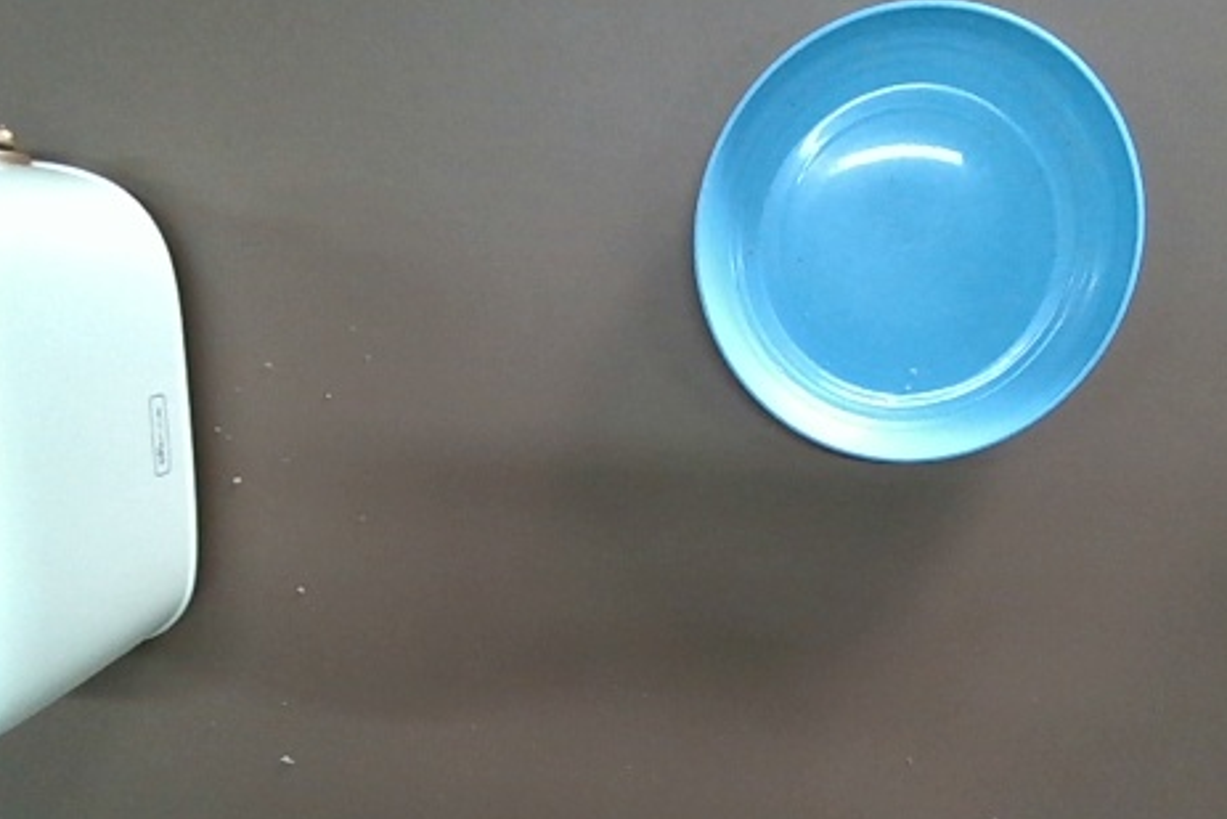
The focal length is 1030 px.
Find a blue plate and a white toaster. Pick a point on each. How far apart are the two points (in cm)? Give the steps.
Blue plate: at (920, 208), depth: about 47.0 cm
White toaster: at (3, 462), depth: about 36.9 cm
Gap across the image: about 37.7 cm
Depth gap = 47.0 - 36.9 = 10.1 cm
Distance = sqrt(gap across the image^2 + depth gap^2) = sqrt(37.7^2 + 10.1^2) = 39.0 cm
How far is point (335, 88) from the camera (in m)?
0.468
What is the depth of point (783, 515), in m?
0.519
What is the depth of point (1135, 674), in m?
0.537
